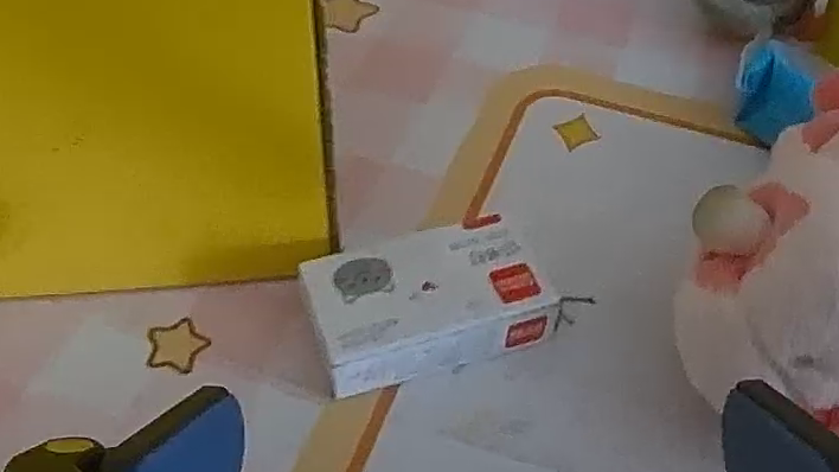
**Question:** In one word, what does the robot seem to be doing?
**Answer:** Grasping

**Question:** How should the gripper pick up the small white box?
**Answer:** Close the fingers gently on two opposite sides so the box isn't crushed.

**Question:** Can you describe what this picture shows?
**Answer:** A gripper's two fingertips reach over a pink and white checked surface with star designs, where a small white box lies between a large yellow object and a pale pink plush-looking item.

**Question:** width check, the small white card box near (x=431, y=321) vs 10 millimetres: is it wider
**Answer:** yes

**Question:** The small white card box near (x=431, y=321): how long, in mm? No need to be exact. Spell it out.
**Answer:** fifty-four millimetres

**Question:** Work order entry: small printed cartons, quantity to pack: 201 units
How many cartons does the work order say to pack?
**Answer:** The work order says to pack 201 units.

